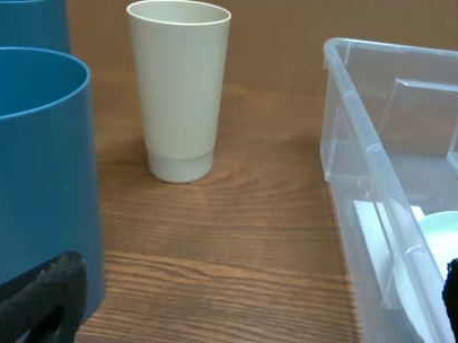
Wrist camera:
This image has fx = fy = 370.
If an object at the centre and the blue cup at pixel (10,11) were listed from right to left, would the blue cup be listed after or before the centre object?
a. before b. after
b
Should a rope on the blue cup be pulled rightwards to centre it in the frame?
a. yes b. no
a
